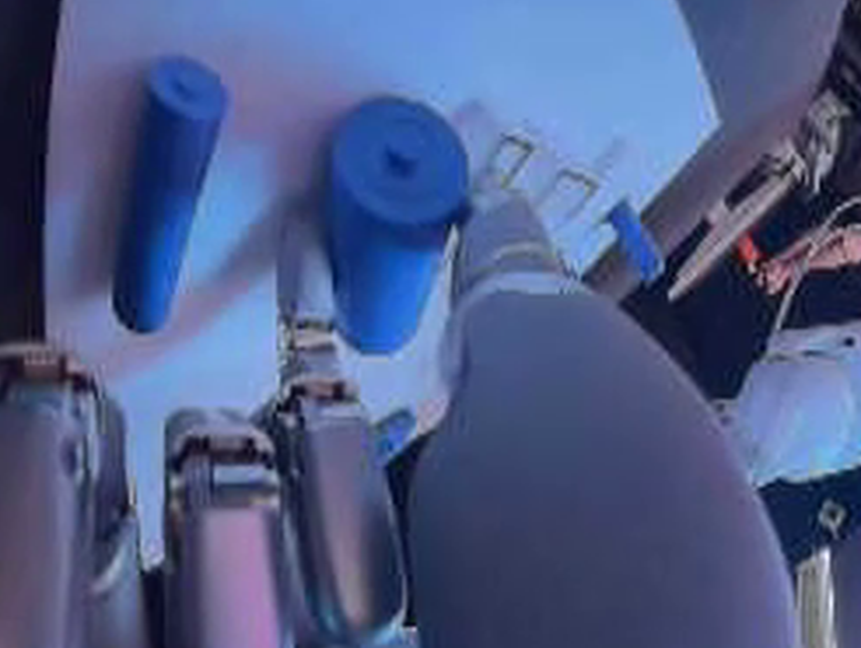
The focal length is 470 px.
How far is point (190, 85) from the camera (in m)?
0.07
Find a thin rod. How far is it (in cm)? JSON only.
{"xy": [166, 194], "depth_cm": 7.7}
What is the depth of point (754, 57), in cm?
24.4
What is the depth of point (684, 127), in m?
0.26
